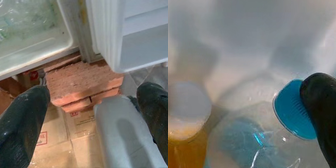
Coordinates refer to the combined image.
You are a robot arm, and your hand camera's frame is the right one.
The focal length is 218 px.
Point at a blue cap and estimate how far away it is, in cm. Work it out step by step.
Pixel: (292, 107)
Endpoints: (285, 85), (298, 137)
Apparent span = sqrt((298 - 285)**2 + (137 - 85)**2) = 54 px
True span ~ 2.4 cm
Distance from the camera = focal length * true span / apparent span = 218 * 2.4 / 54 = 9.7 cm
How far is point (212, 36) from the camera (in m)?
0.13
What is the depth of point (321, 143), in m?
0.08
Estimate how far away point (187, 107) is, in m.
0.11
